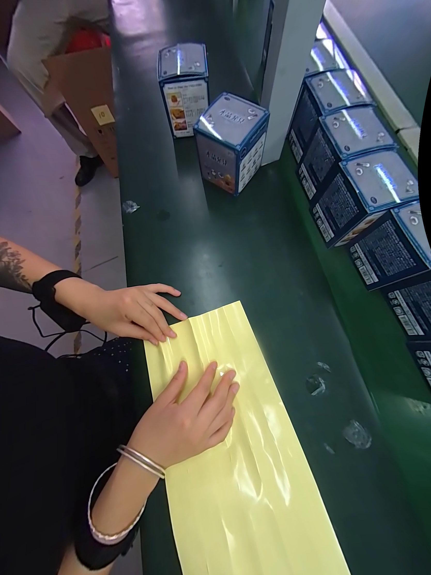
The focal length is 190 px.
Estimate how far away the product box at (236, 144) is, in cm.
31.2
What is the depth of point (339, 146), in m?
0.26
